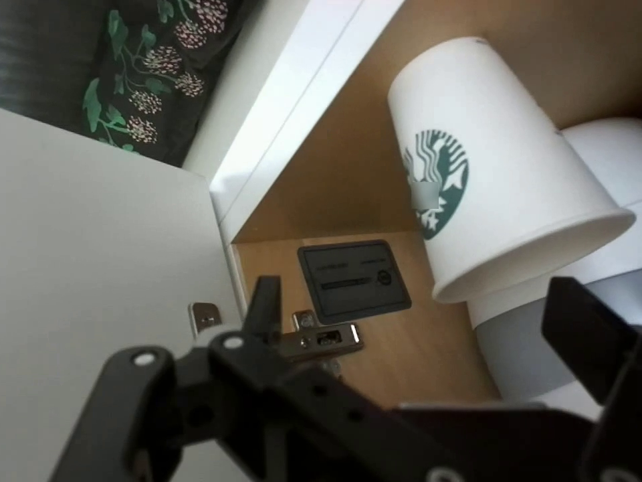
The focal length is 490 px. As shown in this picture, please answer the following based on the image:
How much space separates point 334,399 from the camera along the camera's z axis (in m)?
0.088

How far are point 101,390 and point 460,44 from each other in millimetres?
184

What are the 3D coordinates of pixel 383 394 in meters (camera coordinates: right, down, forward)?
(0.040, 0.097, 0.310)

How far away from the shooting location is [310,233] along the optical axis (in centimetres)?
34.4

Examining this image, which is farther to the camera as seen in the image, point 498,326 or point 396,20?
point 498,326

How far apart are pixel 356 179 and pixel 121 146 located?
1.178 metres

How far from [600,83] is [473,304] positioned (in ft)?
0.498

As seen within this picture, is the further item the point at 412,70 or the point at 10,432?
the point at 412,70

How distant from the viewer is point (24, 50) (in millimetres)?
1211

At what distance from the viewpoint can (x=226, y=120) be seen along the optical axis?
1.201m

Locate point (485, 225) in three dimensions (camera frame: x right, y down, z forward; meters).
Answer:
(0.058, -0.005, 0.174)

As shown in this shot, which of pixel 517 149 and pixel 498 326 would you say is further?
pixel 498 326

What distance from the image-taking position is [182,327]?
0.254m

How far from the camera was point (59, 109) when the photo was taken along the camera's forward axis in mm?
1407

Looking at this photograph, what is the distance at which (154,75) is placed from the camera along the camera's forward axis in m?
1.116

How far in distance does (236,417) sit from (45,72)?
144.7 cm

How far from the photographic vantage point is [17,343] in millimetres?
185

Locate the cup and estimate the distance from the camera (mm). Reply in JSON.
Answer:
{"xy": [496, 175], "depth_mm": 175}
